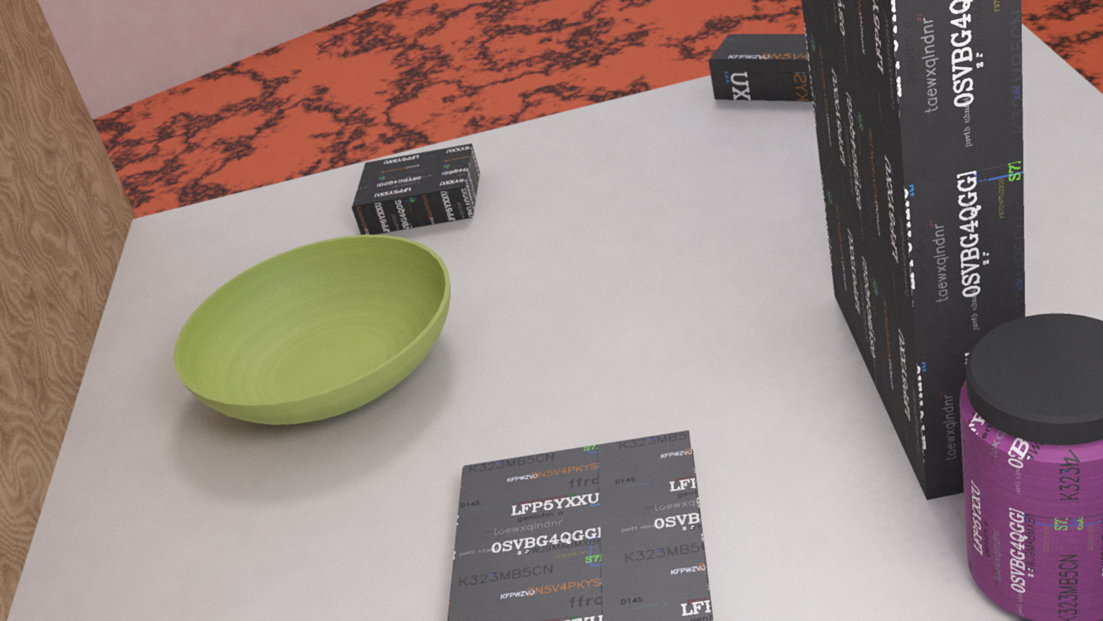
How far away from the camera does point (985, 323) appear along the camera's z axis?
1.960 feet

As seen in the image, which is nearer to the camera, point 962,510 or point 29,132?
point 962,510

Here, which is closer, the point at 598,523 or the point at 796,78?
the point at 598,523

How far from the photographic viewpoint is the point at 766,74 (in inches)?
40.51

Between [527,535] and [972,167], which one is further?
[527,535]

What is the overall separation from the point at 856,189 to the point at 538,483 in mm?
228

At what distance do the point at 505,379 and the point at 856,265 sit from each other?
230 millimetres

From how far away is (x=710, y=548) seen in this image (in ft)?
2.172

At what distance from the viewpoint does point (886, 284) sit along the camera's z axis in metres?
0.639

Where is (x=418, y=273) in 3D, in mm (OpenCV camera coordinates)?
(-90, -25, 885)

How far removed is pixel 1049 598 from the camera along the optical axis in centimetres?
56.5

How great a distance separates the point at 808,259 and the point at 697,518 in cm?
25.4

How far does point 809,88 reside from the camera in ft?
3.346

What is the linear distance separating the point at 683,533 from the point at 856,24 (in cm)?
25.9

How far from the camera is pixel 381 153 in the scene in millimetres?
2594

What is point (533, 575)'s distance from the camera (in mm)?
652

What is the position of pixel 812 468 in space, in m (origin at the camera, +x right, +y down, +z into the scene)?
(0.138, 0.084, 0.693)
